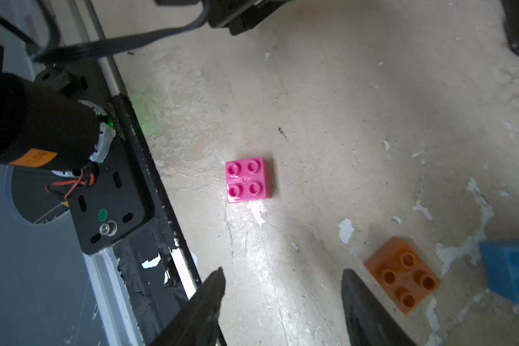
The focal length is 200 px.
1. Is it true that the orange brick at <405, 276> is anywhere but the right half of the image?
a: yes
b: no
b
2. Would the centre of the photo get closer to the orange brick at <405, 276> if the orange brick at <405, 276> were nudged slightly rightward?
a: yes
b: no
b
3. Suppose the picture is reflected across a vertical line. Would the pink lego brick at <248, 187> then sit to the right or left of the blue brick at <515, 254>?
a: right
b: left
a
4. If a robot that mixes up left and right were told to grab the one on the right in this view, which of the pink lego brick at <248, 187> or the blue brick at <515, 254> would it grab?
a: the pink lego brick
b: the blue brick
a
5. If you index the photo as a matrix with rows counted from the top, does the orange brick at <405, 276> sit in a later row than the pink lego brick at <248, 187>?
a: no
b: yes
b
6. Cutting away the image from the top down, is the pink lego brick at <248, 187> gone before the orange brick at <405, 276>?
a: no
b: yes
b
